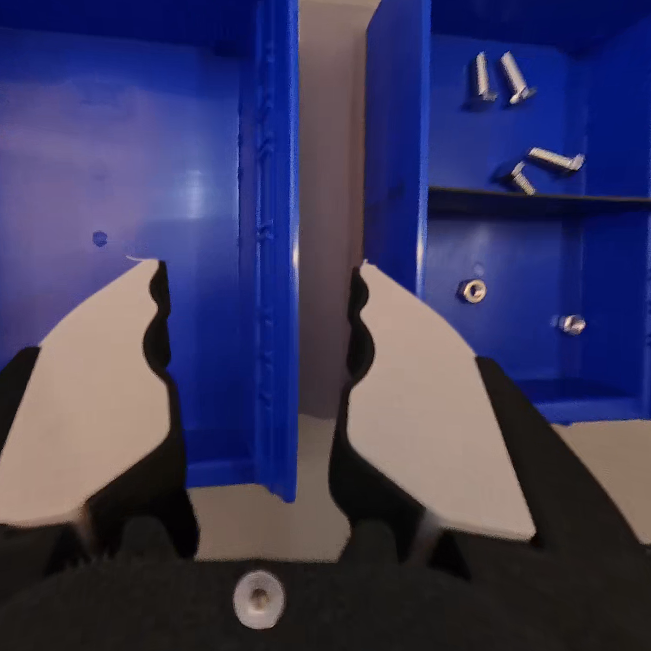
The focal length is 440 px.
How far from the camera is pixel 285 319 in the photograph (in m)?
0.212

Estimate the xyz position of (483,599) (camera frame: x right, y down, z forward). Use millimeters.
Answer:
(17, 31, 55)

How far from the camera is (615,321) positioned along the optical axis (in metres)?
0.363

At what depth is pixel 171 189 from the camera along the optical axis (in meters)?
0.274

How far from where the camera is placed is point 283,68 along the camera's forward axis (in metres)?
0.202

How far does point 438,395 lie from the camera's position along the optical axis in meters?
0.087

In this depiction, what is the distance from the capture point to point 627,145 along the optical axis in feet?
1.138

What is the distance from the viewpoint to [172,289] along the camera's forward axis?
281mm

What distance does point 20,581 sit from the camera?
0.051 meters

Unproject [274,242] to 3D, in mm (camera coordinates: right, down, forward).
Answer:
(-29, -44, 222)

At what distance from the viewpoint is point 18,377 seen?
7.6cm

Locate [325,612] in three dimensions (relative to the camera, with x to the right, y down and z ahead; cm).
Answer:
(-0.1, 3.1, 5.1)
